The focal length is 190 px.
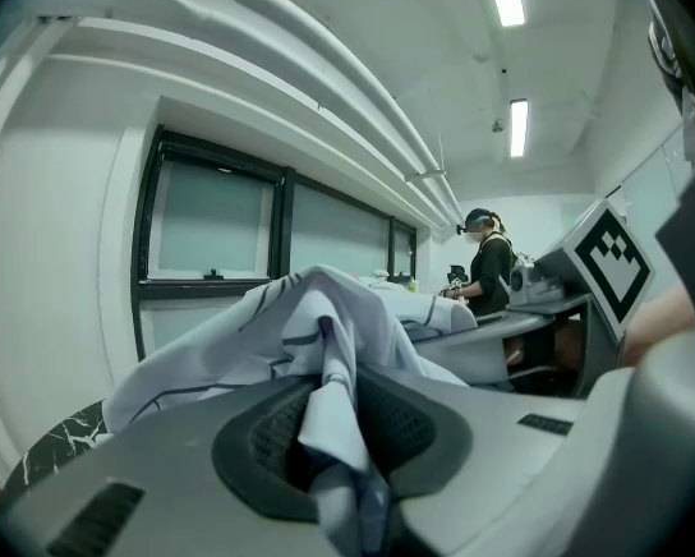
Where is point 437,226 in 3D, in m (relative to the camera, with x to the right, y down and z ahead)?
(1.798, -1.014, 3.583)

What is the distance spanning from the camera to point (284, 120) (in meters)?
0.92

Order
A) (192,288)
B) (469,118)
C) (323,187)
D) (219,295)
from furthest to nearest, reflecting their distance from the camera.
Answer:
(469,118) > (323,187) > (219,295) > (192,288)

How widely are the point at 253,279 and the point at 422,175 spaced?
1.77 m

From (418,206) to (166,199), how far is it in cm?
279.3

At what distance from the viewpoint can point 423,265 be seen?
3207 millimetres

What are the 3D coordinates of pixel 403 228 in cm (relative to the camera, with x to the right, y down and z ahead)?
(86.2, -77.4, 286.8)

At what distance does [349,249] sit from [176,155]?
1.62 meters

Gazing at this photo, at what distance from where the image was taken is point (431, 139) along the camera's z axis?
105.41 inches

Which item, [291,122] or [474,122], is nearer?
[291,122]

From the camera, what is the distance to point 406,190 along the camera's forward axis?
2124mm

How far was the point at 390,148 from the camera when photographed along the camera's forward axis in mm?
1311

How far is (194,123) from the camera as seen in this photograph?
0.65m

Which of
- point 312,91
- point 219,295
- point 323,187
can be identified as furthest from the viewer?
point 323,187

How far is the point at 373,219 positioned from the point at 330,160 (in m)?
1.14

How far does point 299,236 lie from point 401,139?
1127 mm

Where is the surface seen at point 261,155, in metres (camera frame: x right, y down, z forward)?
(-0.567, -0.819, 1.067)

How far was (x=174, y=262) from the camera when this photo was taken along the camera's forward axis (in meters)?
0.84

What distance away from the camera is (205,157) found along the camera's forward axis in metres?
0.82

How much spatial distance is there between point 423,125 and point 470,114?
719 millimetres

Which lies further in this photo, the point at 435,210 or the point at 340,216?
the point at 435,210

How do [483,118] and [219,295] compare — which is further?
[483,118]

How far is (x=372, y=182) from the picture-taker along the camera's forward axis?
5.502ft
